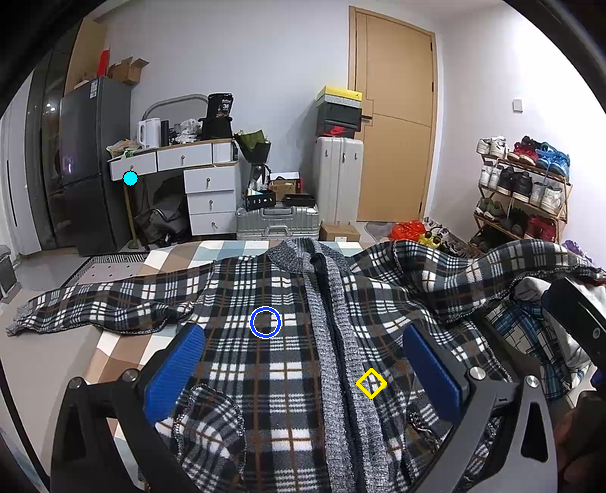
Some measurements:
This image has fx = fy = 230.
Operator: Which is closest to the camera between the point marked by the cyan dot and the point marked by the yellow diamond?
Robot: The point marked by the yellow diamond.
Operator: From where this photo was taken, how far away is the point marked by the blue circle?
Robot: 36 centimetres.
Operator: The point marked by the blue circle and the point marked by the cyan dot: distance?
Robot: 178 centimetres.
